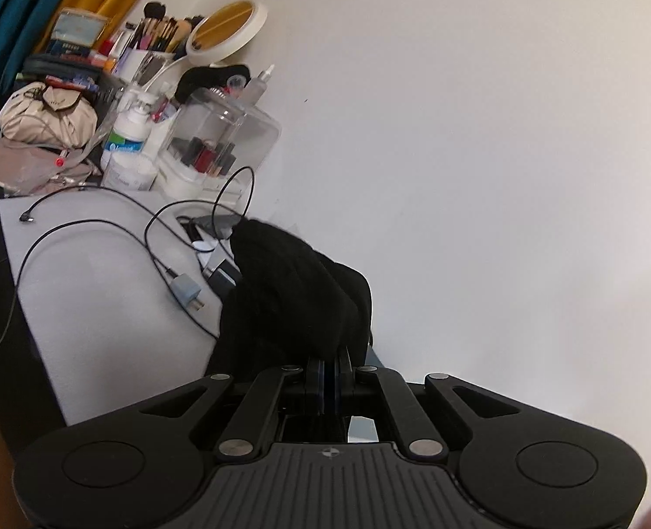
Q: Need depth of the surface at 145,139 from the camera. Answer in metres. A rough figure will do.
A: It's about 0.57 metres away.
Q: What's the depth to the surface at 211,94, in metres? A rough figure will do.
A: 0.53 metres, roughly.
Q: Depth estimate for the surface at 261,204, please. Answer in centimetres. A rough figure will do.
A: That's 70 centimetres.
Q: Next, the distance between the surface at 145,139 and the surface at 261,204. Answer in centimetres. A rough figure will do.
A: That's roughly 30 centimetres.
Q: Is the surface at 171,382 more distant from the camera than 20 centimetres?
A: yes
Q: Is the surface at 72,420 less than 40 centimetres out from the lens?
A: yes
